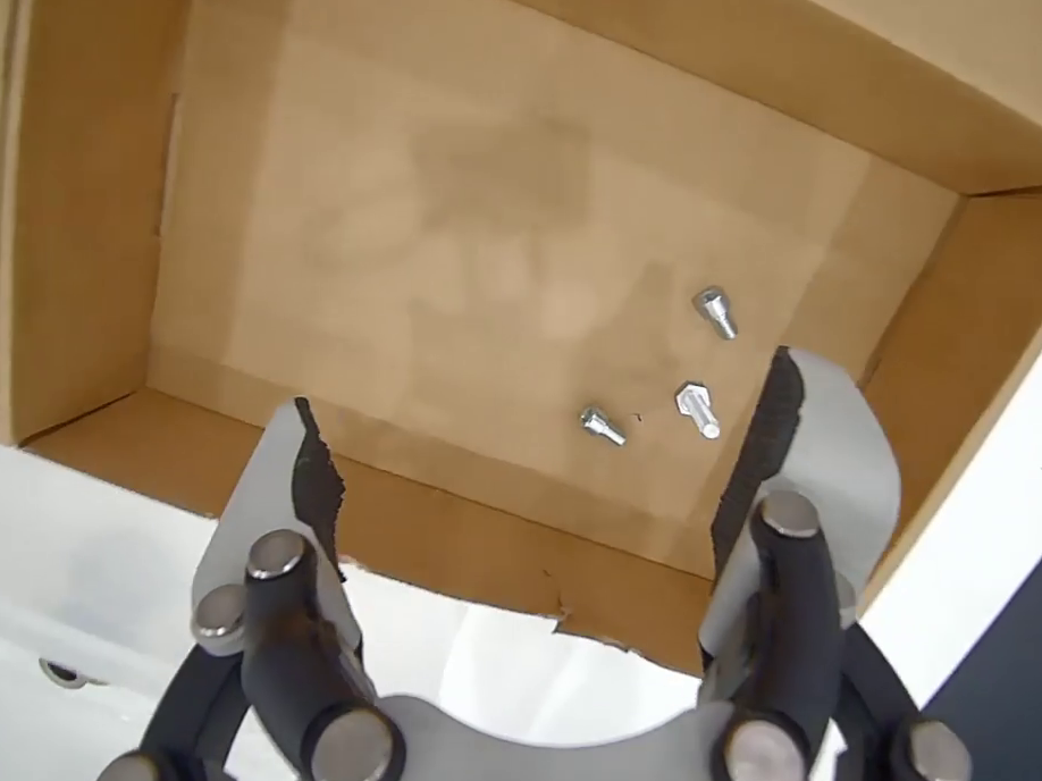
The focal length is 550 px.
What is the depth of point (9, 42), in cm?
14.3
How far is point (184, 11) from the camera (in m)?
0.194
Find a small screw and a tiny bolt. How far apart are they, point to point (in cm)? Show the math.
Small screw: pixel (696, 404), depth: about 23.0 cm
Tiny bolt: pixel (711, 300), depth: about 21.6 cm
Gap in the image plane: about 4.2 cm
Depth gap = 23.0 - 21.6 = 1.4 cm
Straight-line distance = sqrt(gap in the image plane^2 + depth gap^2) = sqrt(4.2^2 + 1.4^2) = 4.4 cm
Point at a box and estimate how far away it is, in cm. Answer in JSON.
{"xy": [408, 117], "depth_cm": 20.6}
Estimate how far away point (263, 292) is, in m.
0.231
